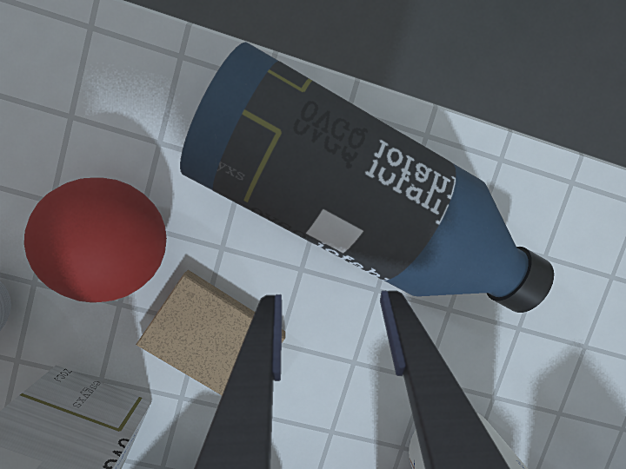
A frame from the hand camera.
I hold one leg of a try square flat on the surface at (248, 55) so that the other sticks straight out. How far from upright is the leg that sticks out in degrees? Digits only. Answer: 49
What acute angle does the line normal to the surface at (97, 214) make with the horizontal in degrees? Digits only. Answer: 53
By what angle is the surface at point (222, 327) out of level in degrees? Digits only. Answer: 0
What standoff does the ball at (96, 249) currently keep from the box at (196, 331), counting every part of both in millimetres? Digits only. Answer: 14
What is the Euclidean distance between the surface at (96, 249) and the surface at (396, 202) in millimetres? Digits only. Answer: 119
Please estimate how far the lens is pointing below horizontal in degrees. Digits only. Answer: 81
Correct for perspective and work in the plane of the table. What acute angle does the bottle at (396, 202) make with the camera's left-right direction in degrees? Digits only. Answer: 29
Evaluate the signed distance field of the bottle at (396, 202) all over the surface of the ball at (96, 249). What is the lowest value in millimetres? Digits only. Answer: 21
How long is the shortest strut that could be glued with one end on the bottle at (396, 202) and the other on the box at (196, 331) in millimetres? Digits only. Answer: 50
